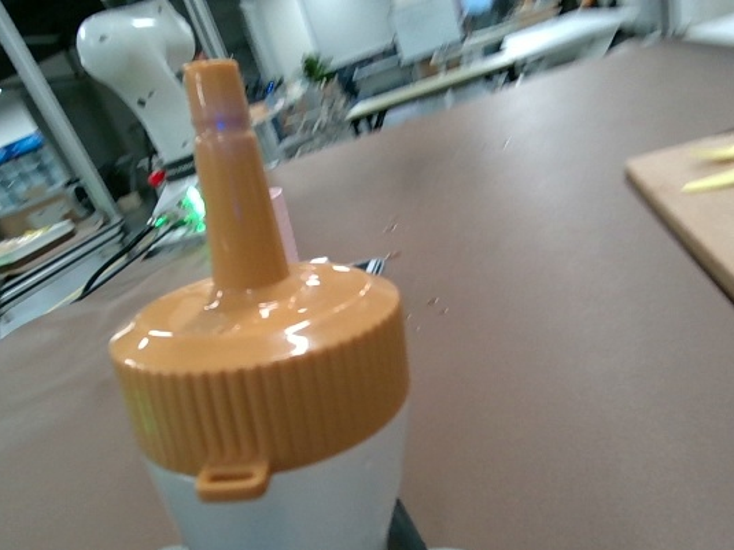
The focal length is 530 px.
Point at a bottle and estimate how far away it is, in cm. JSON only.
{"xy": [265, 373], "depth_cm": 7.2}
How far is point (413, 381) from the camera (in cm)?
36.6
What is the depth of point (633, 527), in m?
0.210
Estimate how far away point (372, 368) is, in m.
0.081
